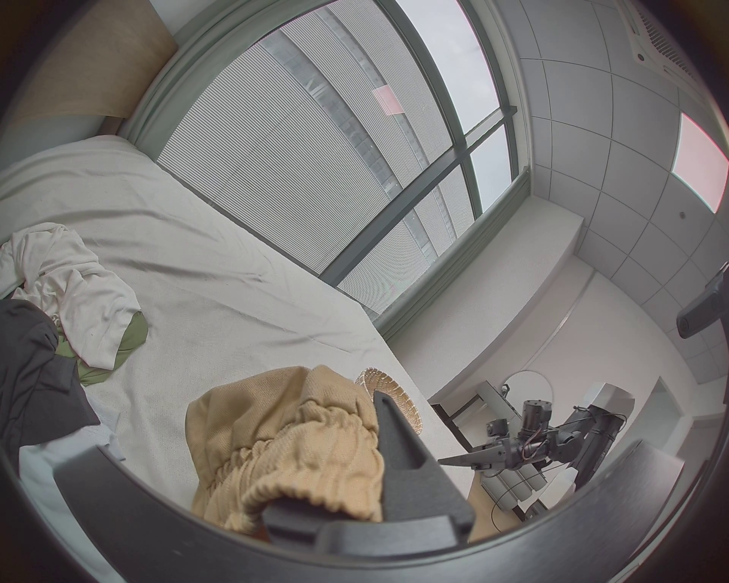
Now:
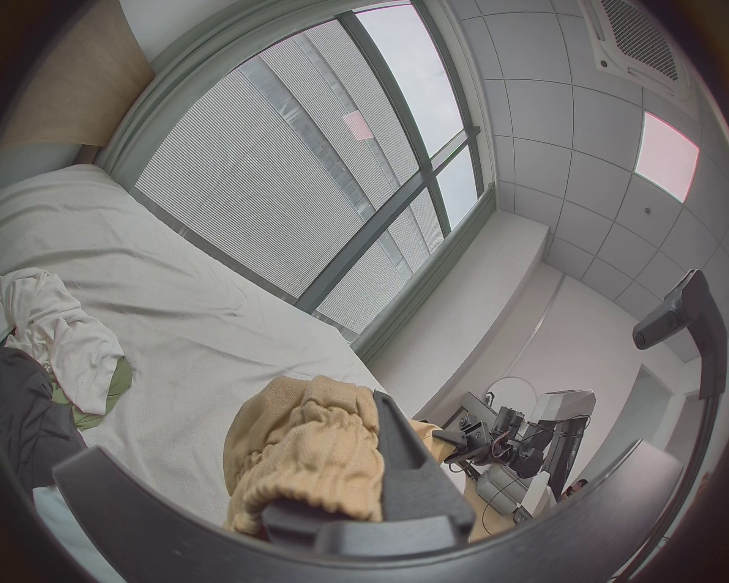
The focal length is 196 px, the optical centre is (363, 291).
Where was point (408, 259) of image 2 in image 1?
[434, 241]
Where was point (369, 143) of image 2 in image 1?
[398, 119]
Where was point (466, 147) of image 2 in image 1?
[502, 126]
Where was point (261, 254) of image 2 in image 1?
[288, 224]
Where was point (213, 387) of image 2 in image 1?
[232, 348]
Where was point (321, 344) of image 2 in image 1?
[344, 317]
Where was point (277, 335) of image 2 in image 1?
[301, 303]
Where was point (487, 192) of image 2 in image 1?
[522, 175]
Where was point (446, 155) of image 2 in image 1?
[481, 132]
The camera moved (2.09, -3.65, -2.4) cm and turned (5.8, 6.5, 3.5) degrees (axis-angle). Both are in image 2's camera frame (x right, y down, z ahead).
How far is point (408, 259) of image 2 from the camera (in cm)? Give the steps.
Match in image 1: (434, 241)
Lens distortion: small
Corrected for the turn = (434, 241) rotated by (-5.8, -6.5, -3.5) degrees = (406, 260)
Shift in x = 406 − 408 = -2 px, too small to triangulate
Depth ≈ 189.0 cm
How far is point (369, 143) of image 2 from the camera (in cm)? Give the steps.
Match in image 1: (398, 119)
Lens distortion: too large to triangulate
Depth ≈ 120.5 cm
